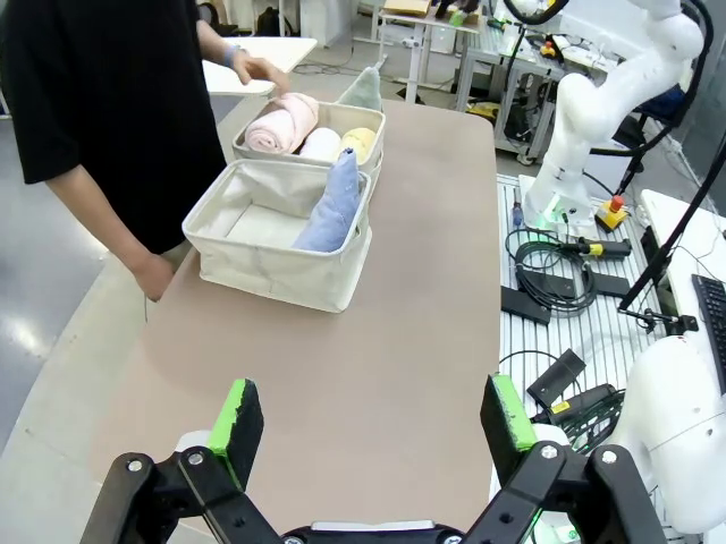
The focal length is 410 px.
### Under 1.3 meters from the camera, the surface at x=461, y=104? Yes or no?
No

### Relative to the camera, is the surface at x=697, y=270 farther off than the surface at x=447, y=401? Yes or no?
Yes

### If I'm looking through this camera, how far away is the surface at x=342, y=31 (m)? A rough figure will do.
4.28

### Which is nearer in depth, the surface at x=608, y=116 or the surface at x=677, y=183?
surface at x=608, y=116

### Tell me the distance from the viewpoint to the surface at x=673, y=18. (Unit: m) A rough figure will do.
0.52

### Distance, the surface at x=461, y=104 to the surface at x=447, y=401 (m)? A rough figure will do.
2.38

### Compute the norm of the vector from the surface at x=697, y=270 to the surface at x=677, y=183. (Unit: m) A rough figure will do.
2.68

